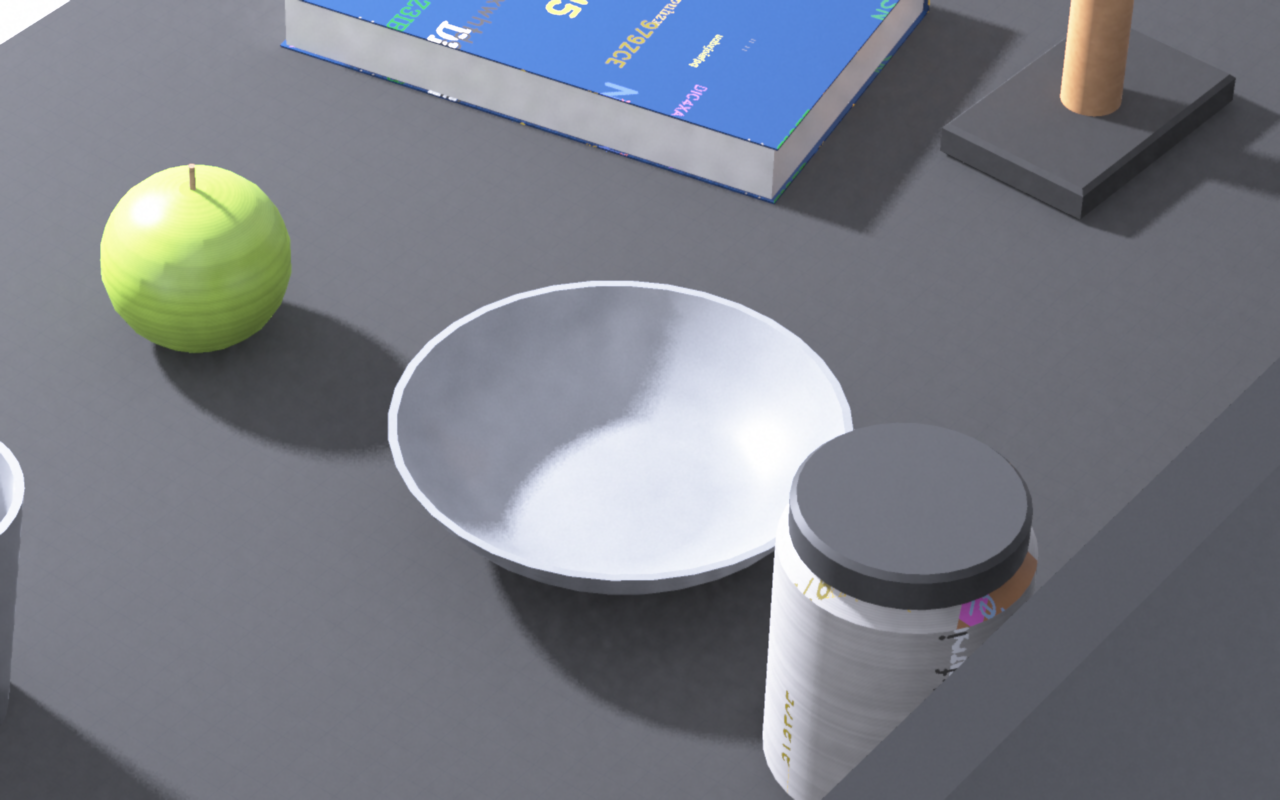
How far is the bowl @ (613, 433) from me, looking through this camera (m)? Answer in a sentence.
The photo places the bowl @ (613, 433) at a depth of 1.48m.

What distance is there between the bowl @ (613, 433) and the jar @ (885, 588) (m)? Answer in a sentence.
As the crow flies, the bowl @ (613, 433) to the jar @ (885, 588) is 0.24m.

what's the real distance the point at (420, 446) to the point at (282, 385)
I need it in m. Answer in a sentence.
From the point at (420, 446) to the point at (282, 385) it is 0.08m.

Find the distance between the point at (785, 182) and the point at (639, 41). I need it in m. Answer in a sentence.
The point at (785, 182) and the point at (639, 41) sit about 0.09m from each other.

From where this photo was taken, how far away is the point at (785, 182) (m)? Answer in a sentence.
The z-distance from the camera to the point at (785, 182) is 1.61m.

